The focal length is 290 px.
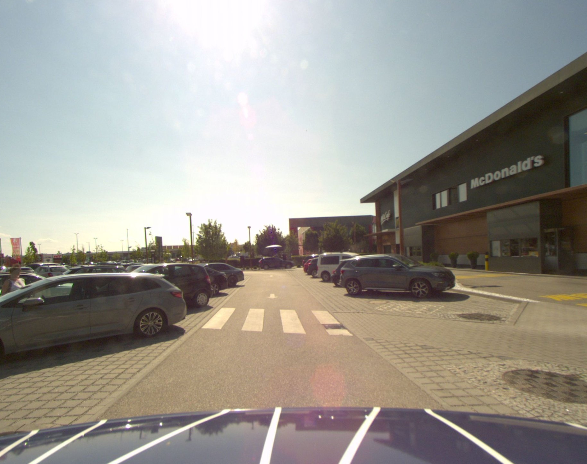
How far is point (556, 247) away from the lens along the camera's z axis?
52.5ft

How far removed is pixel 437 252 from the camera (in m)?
26.8

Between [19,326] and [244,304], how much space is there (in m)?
7.35

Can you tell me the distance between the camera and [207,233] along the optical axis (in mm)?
25731

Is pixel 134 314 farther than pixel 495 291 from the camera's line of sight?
No

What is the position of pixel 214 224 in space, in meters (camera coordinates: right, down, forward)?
(-7.18, -0.63, 26.17)

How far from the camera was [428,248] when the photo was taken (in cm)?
2726

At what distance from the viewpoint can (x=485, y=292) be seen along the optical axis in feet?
38.5

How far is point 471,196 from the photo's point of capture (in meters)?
22.7

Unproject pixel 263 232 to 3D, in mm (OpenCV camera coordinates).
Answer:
(-4864, 207, 45842)

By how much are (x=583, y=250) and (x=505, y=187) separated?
6.09 metres

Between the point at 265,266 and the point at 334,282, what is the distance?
22403mm

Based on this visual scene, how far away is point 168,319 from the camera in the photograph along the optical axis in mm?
6215

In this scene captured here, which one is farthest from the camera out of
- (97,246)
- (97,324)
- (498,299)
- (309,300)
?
(97,246)

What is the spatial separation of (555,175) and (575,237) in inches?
134

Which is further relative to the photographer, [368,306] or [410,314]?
[368,306]

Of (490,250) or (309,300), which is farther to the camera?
(490,250)

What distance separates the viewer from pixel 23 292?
552 centimetres

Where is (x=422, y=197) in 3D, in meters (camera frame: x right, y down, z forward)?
(12.49, -3.26, 29.64)

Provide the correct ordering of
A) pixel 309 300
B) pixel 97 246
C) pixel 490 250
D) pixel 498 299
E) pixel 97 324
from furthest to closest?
pixel 97 246 > pixel 490 250 > pixel 309 300 > pixel 498 299 > pixel 97 324

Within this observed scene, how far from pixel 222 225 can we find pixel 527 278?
2174 cm

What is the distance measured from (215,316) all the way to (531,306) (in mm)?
9315

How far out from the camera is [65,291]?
5100 mm
